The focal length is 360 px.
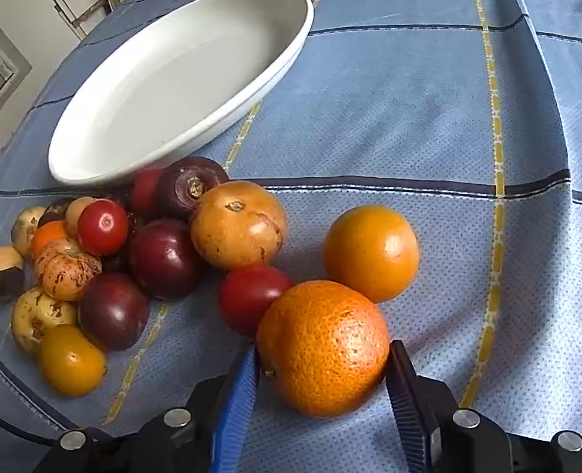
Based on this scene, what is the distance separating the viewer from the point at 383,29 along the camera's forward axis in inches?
9.94

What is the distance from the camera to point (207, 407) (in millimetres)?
83

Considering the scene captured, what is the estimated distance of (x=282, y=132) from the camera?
22.2 centimetres

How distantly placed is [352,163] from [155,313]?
13.2 cm

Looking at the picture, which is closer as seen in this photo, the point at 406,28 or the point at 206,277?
the point at 206,277

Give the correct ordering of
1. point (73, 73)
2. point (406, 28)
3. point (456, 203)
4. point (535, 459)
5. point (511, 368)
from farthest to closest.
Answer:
1. point (73, 73)
2. point (406, 28)
3. point (456, 203)
4. point (511, 368)
5. point (535, 459)

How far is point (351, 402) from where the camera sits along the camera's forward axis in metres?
0.101

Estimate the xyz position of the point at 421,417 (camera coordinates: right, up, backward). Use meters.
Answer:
(0.030, -0.042, -0.073)

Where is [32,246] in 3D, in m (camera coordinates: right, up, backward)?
(-0.169, -0.003, -0.192)

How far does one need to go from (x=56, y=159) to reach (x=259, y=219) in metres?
0.228

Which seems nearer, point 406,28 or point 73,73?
point 406,28

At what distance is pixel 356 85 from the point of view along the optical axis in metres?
0.225

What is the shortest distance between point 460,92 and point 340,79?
8.2 centimetres

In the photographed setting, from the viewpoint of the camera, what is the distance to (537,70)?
0.171m

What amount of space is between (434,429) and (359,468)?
0.199ft

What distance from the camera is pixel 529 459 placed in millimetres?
57

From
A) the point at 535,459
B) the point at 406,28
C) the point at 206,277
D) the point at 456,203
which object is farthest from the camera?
the point at 406,28

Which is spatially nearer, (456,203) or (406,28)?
(456,203)

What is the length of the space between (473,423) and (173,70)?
1.159 feet

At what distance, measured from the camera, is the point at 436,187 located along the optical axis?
0.166 metres

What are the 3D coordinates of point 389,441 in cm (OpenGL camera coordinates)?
(3.5, -7.5, -11.3)

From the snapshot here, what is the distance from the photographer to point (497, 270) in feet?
0.442

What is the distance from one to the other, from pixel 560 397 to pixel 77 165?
352 millimetres
